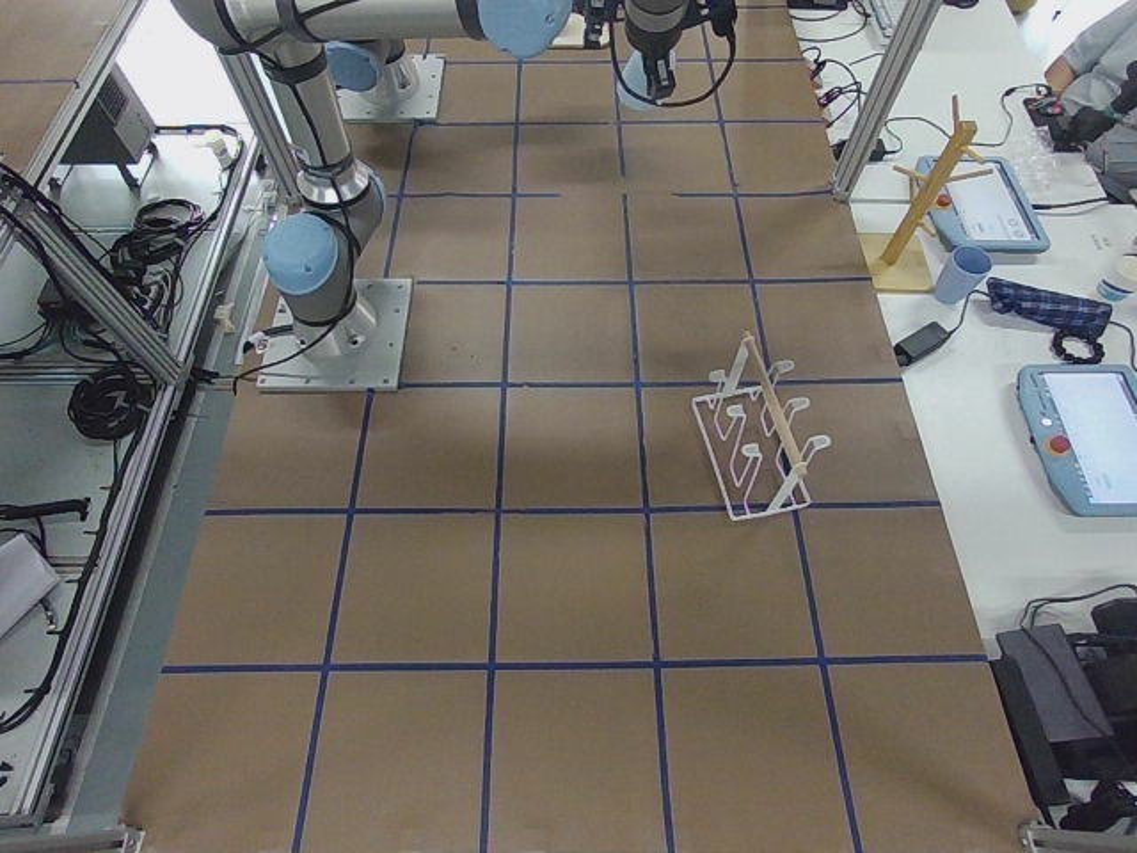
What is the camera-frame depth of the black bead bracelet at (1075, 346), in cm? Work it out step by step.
Real size ≈ 9.5 cm
Edge pixels: (1050, 346), (1100, 346)
Size in pixels = 1100 - 1050 = 50 px
Focal length ≈ 660 px
Distance from the camera = focal length × real size / size in pixels = 660 × 9.5 / 50 = 125.4 cm
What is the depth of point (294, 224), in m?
1.042
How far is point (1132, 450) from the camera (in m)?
1.164
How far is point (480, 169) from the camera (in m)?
1.462
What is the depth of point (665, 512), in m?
1.058
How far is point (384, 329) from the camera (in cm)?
122.2
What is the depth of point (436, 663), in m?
0.949
